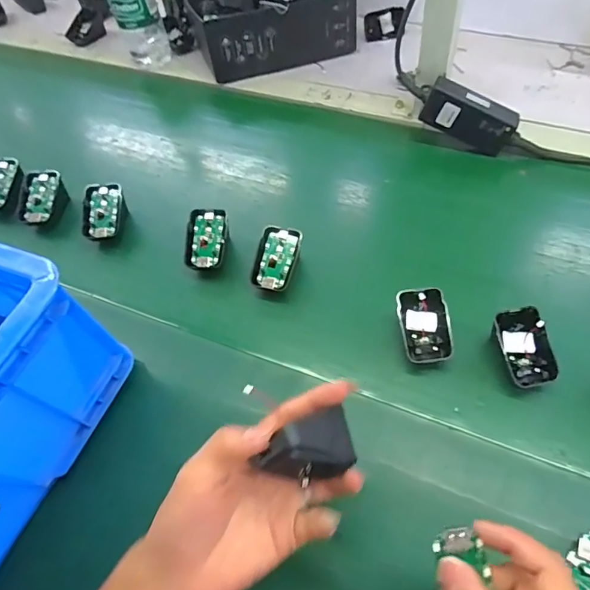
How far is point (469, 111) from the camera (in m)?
0.556
